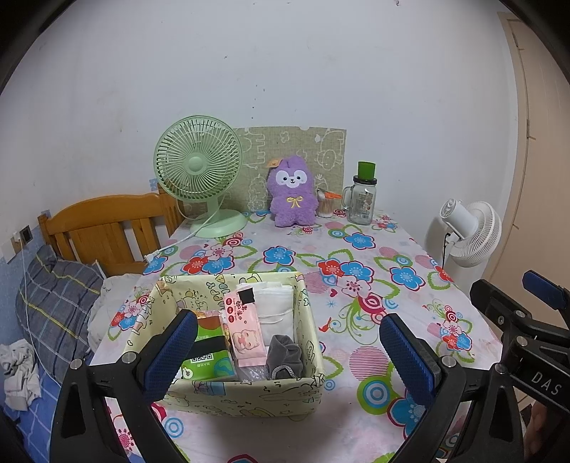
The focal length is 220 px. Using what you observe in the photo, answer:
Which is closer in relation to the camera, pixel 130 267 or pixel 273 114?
pixel 273 114

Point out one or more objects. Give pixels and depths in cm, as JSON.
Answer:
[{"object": "green desk fan", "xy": [200, 175], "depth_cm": 45.5}, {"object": "pale yellow fabric box", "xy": [249, 394], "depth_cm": 15.3}, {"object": "pink packet", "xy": [244, 329], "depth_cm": 23.6}, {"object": "wooden bed headboard", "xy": [103, 228], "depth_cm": 67.2}, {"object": "green packet", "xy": [208, 360], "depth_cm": 18.5}, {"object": "green cap", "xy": [366, 171], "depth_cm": 57.3}]

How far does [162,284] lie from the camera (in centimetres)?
26.0

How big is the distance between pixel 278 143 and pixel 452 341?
69.1cm

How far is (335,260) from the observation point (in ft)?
1.57

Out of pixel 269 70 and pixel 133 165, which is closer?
pixel 269 70

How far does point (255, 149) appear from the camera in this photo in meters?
0.65

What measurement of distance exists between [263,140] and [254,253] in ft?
1.24

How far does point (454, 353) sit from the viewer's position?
241 mm

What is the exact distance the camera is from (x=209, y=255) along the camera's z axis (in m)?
0.50

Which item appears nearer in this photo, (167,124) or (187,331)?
(187,331)

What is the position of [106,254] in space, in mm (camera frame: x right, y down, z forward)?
(-803, 22, 729)

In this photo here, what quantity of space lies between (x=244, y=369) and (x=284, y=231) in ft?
1.39

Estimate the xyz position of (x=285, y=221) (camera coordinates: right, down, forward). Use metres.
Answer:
(-0.006, -0.078, 0.620)

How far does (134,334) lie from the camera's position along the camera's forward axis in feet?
0.59

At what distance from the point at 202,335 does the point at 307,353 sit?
108 millimetres

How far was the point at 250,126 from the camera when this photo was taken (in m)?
0.61

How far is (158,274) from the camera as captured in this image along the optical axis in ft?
1.42
